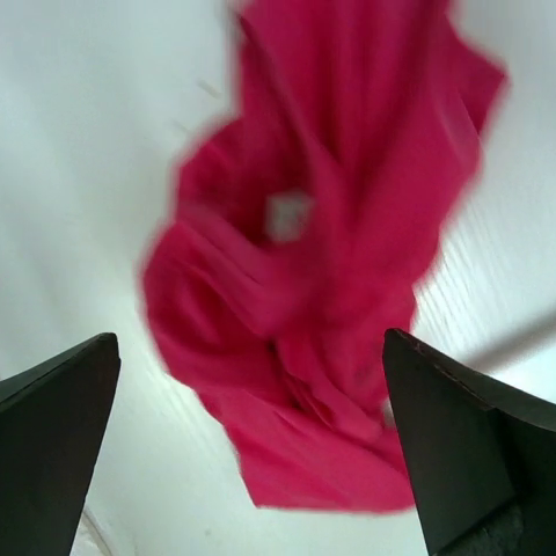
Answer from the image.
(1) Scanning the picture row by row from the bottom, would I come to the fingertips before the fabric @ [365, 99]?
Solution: yes
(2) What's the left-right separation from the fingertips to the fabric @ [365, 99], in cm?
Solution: 5.2cm right
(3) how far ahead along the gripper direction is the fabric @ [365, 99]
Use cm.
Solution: about 11.8cm
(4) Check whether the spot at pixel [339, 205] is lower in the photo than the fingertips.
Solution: no
